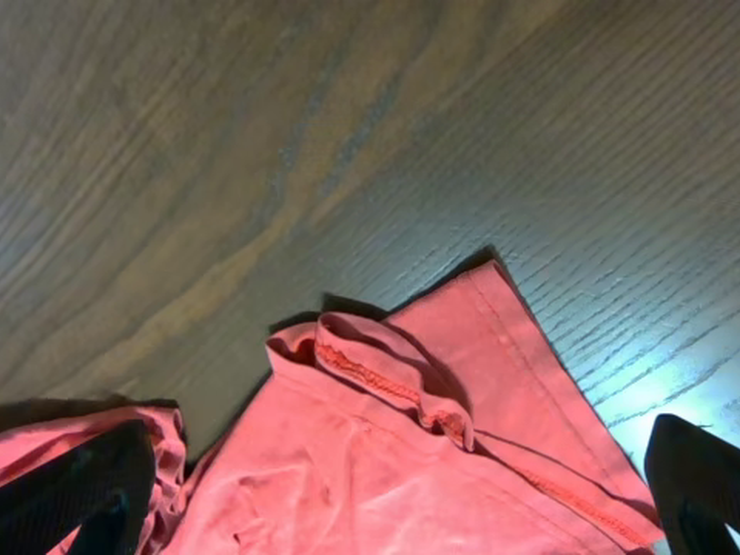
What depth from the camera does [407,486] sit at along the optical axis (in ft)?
0.857

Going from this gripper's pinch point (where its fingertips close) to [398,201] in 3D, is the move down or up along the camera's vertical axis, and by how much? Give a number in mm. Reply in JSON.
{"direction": "up", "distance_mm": 68}

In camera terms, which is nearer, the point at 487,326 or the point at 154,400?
the point at 487,326

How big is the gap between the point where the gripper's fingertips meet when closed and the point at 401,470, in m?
0.176

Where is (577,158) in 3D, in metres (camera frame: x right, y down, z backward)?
(0.083, -0.048, -0.195)

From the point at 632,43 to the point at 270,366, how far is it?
0.215m

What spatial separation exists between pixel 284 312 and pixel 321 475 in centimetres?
9.3

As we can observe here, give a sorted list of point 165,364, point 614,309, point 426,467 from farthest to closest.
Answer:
point 165,364 > point 426,467 > point 614,309

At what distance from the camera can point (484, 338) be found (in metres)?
0.230

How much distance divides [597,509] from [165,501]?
0.240 meters

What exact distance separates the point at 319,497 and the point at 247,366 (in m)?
0.083

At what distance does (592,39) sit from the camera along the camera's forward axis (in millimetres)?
180

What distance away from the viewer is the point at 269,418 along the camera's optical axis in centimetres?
26.6

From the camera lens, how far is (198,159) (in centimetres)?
23.2

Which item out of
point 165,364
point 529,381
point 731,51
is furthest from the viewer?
point 165,364

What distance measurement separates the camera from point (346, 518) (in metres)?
0.276

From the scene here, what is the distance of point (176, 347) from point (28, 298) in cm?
8.9

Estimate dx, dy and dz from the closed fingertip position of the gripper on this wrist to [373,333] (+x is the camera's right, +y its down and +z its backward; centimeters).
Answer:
(-0.3, -0.8, -14.2)

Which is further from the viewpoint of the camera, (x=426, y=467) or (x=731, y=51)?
(x=426, y=467)

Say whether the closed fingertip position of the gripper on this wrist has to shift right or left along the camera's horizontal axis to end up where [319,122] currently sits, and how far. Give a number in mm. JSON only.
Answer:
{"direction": "left", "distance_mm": 26}

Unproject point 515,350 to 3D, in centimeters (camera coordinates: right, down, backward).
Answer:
(6.8, 3.4, -22.8)

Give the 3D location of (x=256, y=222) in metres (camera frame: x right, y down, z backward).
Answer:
(-0.052, -0.025, -0.236)

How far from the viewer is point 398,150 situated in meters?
0.210

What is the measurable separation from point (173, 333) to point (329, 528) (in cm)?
13.7

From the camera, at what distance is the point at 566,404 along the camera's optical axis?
0.759 ft

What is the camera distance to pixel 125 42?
220 mm

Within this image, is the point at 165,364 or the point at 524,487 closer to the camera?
the point at 524,487
